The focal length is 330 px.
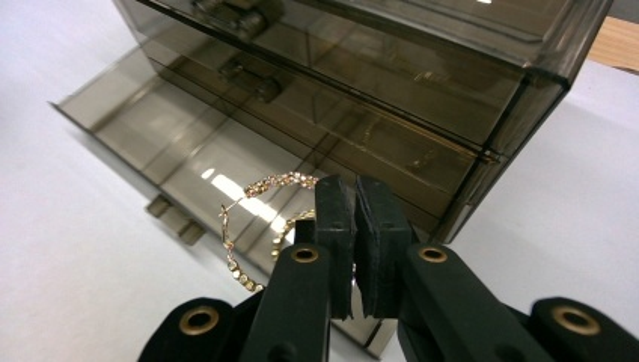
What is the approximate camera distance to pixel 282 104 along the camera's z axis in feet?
0.542

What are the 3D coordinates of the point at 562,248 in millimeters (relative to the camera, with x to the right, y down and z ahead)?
(120, 33, 160)

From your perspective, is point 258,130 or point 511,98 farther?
point 258,130

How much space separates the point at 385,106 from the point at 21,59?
32.2 cm

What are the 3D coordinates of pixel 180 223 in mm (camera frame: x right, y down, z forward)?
(-69, 22, 163)

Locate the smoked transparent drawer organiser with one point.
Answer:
[421,97]

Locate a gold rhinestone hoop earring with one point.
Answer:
(249,227)

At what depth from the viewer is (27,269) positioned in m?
0.173

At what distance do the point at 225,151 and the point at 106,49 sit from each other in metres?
0.167

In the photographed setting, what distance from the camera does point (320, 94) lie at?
0.462ft

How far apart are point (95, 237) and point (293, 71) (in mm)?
142

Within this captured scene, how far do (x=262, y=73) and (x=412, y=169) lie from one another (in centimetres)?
8.2

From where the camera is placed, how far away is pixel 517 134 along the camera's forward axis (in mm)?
93

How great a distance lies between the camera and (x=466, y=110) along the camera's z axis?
101 millimetres

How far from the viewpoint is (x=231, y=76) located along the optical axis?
0.162 meters

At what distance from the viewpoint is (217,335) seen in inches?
2.05

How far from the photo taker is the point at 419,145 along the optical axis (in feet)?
0.412

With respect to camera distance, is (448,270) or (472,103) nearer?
(448,270)
